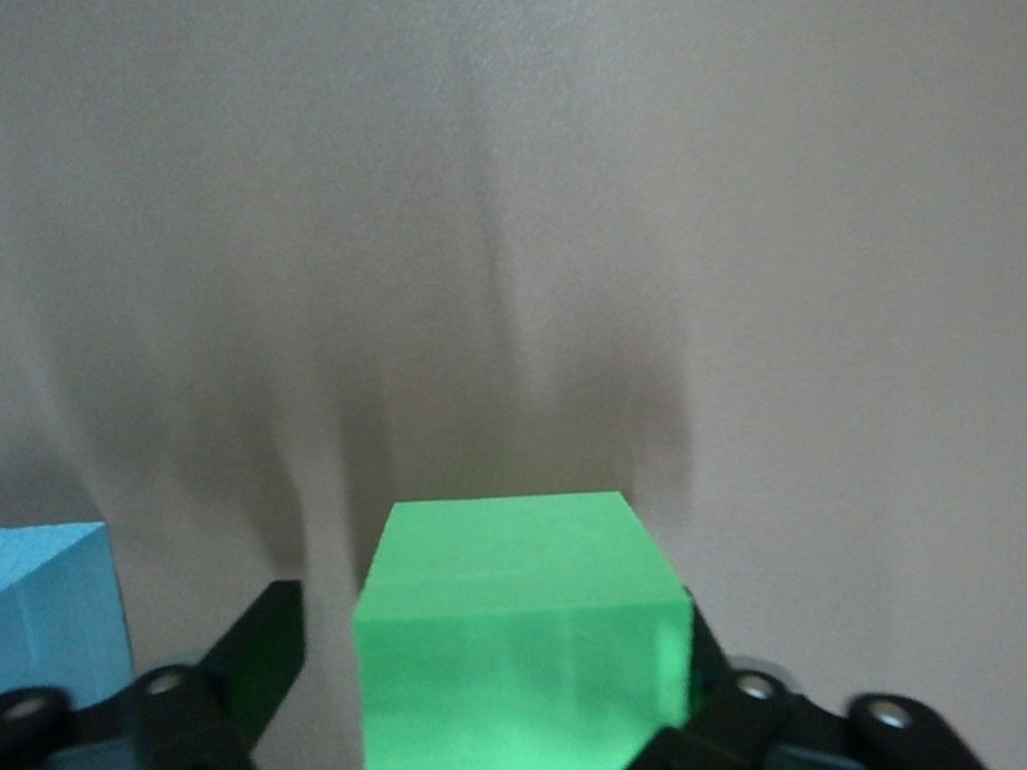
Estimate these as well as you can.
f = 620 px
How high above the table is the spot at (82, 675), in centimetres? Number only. 1.7
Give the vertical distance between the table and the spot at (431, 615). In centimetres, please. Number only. 5.9
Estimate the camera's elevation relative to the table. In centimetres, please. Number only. 15.8
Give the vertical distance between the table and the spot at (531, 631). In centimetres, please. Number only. 6.0
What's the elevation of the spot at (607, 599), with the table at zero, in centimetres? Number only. 5.7
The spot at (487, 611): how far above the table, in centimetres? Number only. 5.9
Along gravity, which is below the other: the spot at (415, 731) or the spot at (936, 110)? spot at (936, 110)
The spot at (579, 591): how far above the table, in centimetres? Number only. 5.4
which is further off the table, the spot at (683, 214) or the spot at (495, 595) spot at (495, 595)
